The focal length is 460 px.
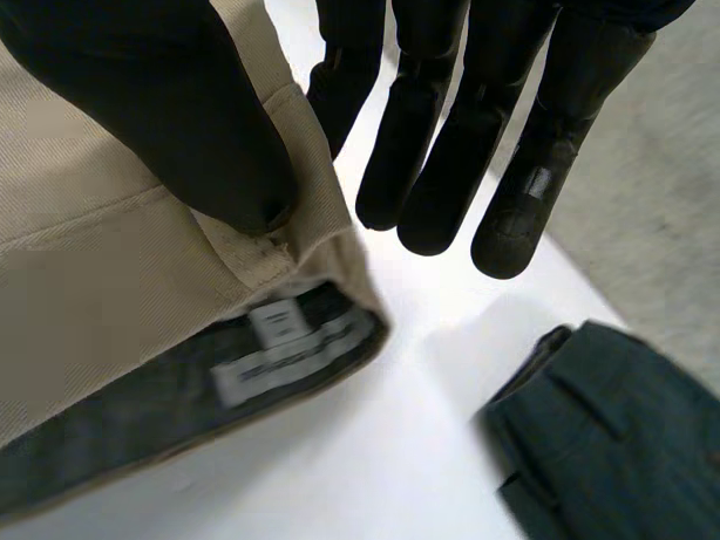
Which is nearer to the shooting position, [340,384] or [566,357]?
[340,384]

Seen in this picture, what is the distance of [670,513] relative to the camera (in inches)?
8.57

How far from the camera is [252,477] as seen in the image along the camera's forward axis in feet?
0.568

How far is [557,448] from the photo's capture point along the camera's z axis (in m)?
0.229

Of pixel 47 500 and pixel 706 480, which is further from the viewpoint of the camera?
pixel 706 480

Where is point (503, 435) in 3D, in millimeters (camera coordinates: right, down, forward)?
(75, 87, 242)

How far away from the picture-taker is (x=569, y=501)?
222 mm

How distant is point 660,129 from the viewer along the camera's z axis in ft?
1.677

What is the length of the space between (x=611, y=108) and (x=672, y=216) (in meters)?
0.143

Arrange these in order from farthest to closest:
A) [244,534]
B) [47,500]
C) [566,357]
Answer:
1. [566,357]
2. [244,534]
3. [47,500]

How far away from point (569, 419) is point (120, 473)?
0.209m

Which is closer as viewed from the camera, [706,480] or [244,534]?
[244,534]

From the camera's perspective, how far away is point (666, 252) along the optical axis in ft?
1.778

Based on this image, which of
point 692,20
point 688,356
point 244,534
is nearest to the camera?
point 244,534

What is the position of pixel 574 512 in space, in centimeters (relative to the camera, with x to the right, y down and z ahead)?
(10.2, 11.6, 22.0)

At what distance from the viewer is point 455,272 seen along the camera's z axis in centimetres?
37.1

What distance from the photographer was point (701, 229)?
1.696 feet

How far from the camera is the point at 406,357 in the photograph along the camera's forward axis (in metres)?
0.268

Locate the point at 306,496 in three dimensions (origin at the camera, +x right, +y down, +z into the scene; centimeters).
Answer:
(-2.1, 8.9, 18.2)

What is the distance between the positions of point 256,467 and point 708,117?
22.38 inches

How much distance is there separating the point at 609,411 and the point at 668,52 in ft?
1.429

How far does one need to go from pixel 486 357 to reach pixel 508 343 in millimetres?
42

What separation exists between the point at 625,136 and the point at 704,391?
1.024ft
